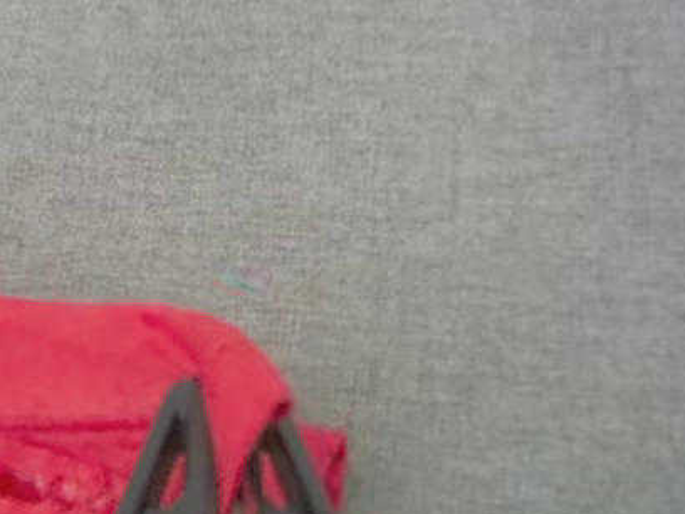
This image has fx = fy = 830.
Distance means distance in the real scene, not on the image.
dist the spot at pixel column 261, row 325 to the spot at pixel column 0, row 106? Round it.
=> ~10 centimetres
What is the depth value of the spot at pixel column 261, row 325? Round it.
=> That's 18 centimetres.
How far is the spot at pixel column 376, row 289 from where the picture was taken? Round it.
=> 18 centimetres.
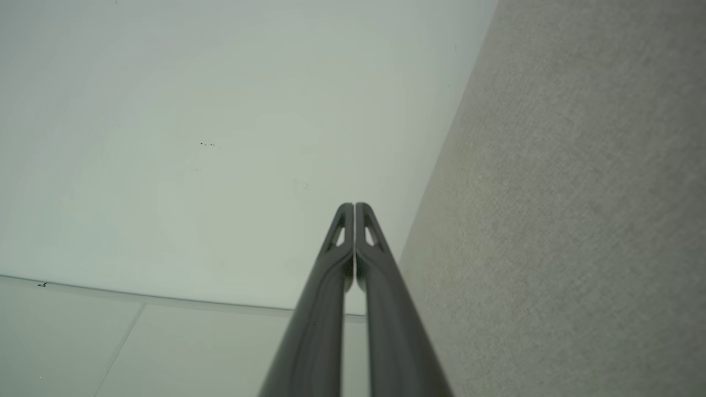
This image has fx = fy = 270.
dist the spot at pixel column 528, row 115 to the spot at pixel column 614, row 82? Round it.
=> ~7 centimetres
What is the depth value of the spot at pixel column 475, row 106? Round it.
=> That's 31 centimetres.
How far is the spot at pixel column 80, row 98 from where the picture was taken? Round it.
=> 62 centimetres.
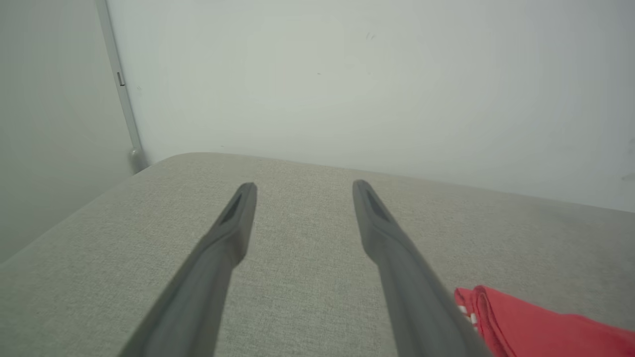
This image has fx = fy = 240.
dist the spot at pixel column 60, row 267 to the spot at pixel column 544, row 288? Round it.
=> ~53 centimetres
What is the depth value of the spot at pixel column 50, row 51? Round it.
=> That's 49 centimetres.
How far is the spot at pixel column 60, row 267 from where the picture was taken? Round it.
=> 24 centimetres.
